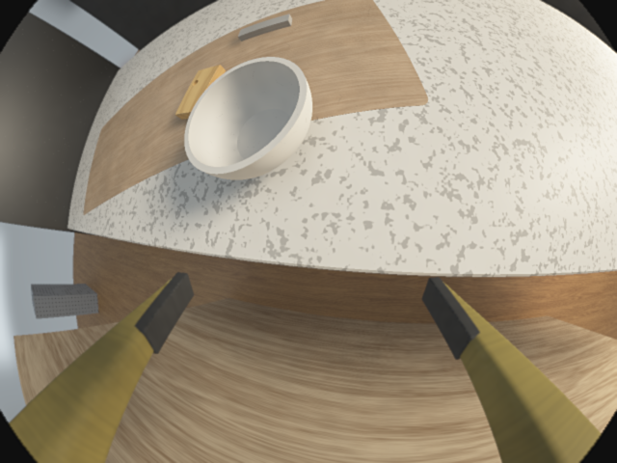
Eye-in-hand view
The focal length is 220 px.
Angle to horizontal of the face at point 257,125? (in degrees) 0
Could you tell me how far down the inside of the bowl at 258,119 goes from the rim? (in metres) 0.044
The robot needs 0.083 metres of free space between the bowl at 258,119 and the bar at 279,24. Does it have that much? yes
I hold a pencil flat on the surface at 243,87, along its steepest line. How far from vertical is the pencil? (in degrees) 17
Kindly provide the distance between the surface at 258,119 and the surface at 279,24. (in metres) 0.160
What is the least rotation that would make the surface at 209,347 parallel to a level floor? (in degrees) 90
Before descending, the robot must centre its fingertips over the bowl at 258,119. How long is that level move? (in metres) 0.133
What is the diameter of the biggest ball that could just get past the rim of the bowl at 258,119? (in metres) 0.096
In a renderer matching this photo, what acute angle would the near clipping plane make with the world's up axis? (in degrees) 73
